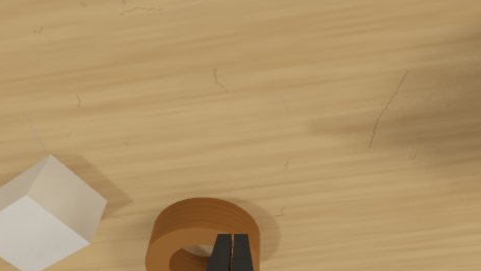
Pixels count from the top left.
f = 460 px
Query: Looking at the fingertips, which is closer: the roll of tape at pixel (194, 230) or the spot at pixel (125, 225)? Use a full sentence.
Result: Of the roll of tape and the spot at pixel (125, 225), the fingers are closer to the roll of tape.
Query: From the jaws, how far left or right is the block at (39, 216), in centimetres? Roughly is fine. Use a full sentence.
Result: Taken left-right from the claw, the block at (39, 216) is located 8 centimetres to the left.
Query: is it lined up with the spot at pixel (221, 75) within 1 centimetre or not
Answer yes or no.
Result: No
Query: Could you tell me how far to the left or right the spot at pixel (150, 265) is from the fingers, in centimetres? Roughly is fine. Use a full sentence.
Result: The arm's lateral step to align the jaws with the spot at pixel (150, 265) is 4 centimetres to the left.
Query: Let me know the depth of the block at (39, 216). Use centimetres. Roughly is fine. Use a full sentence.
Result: From the viewpoint of this photo, the block at (39, 216) is 19 centimetres away.
